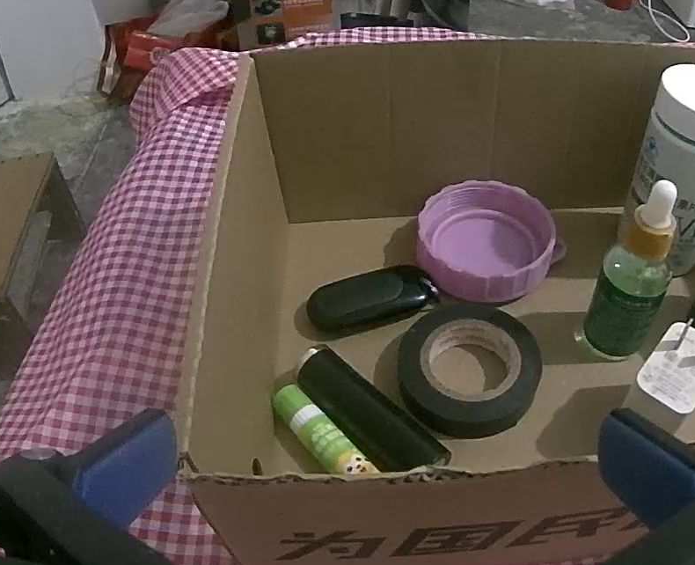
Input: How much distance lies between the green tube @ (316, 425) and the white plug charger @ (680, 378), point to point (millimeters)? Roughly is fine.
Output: 156
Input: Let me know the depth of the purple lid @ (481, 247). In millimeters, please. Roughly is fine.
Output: 359
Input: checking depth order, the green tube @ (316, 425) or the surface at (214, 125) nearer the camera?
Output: green tube @ (316, 425)
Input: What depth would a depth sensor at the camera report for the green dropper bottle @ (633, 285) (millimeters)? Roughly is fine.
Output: 272
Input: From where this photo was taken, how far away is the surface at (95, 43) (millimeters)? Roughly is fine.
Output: 1318
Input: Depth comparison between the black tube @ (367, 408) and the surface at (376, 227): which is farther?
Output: surface at (376, 227)
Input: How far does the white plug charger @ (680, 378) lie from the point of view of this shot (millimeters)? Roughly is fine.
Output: 242
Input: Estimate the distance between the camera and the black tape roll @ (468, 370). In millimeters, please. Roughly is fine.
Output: 306
